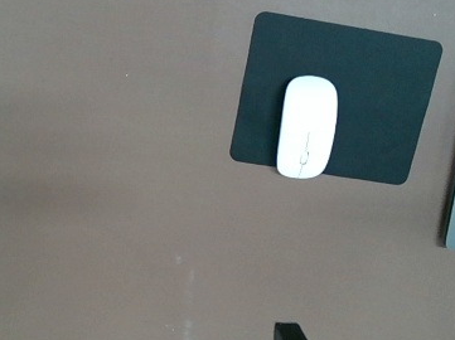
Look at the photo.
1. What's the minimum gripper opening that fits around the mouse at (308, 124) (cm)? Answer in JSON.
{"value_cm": 5.7}
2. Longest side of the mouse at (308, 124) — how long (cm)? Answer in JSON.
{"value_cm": 10.9}
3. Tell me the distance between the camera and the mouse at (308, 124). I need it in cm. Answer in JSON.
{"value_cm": 51.6}
